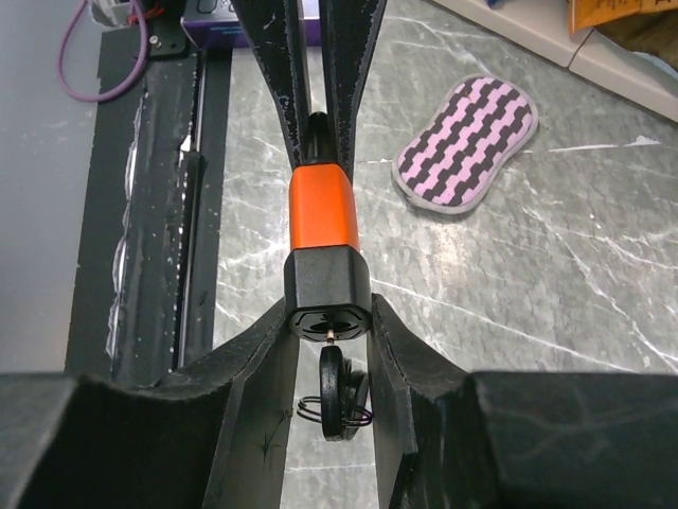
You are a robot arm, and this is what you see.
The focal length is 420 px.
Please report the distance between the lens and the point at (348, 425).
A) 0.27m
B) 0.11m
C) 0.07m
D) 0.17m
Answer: B)
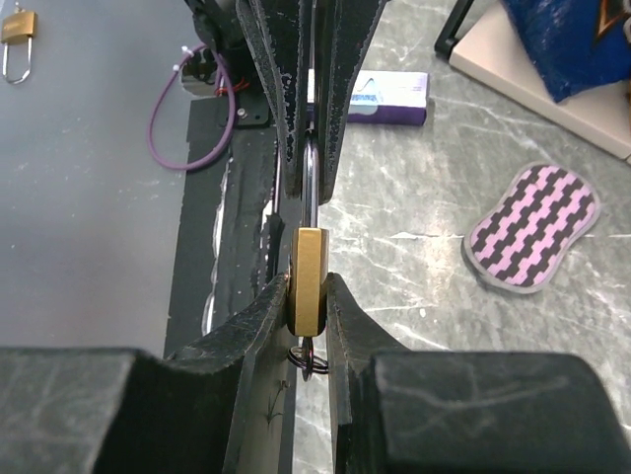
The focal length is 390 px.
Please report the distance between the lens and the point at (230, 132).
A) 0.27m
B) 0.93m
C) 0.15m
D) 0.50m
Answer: D)
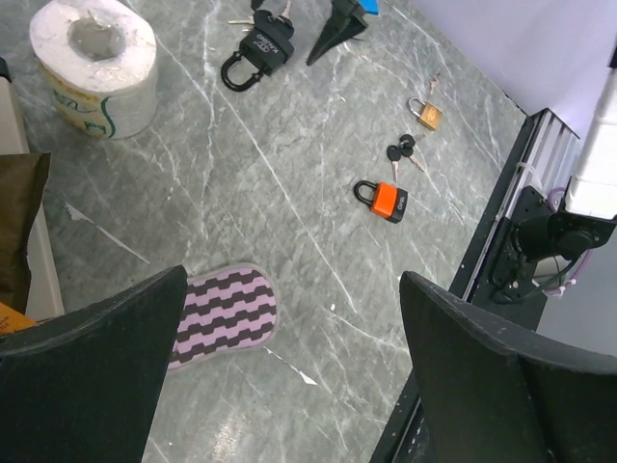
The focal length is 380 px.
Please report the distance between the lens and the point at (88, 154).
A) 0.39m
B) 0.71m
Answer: A)
